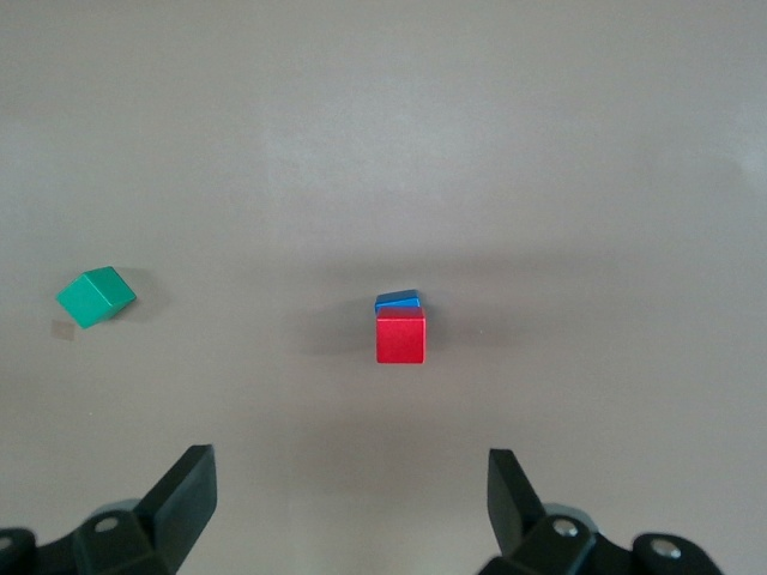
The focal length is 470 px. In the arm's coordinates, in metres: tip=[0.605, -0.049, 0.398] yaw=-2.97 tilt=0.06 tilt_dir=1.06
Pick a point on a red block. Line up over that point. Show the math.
Red block: at (400, 326)
Going straight down, the gripper lands at: (387, 283)
Error right in the picture ≈ 0.015 m
Error up in the picture ≈ -0.028 m
Picture right, in the arm's axes = (cos(yaw), sin(yaw)) = (cos(-2.97), sin(-2.97)) = (-0.985, -0.171)
Picture up, in the arm's axes = (-sin(yaw), cos(yaw)) = (0.171, -0.985)
Move = error right · picture right + error up · picture up = 0.015 · (-0.985, -0.171) + (-0.028) · (0.171, -0.985) = (-0.020, 0.025) m
New position = tip + move = (0.605, -0.049) + (-0.020, 0.025) = (0.585, -0.024) m
Length of the move = √((-0.020)² + 0.025²) = 0.032 m
Lined up before moving (within 0.02 m)? 0.032 ≥ 0.02, so no
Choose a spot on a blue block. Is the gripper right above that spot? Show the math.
Blue block: at (409, 298)
Going straight down, the gripper lands at: (387, 283)
Error right in the picture ≈ 0.024 m
Error up in the picture ≈ -0.011 m
Picture right, in the arm's axes = (cos(yaw), sin(yaw)) = (cos(-2.97), sin(-2.97)) = (-0.985, -0.171)
Picture up, in the arm's axes = (-sin(yaw), cos(yaw)) = (0.171, -0.985)
Move = error right · picture right + error up · picture up = 0.024 · (-0.985, -0.171) + (-0.011) · (0.171, -0.985) = (-0.026, 0.007) m
New position = tip + move = (0.605, -0.049) + (-0.026, 0.007) = (0.579, -0.042) m
Length of the move = √((-0.026)² + 0.007²) = 0.027 m
Lined up (within 0.02 m)? 0.027 ≥ 0.02, so no
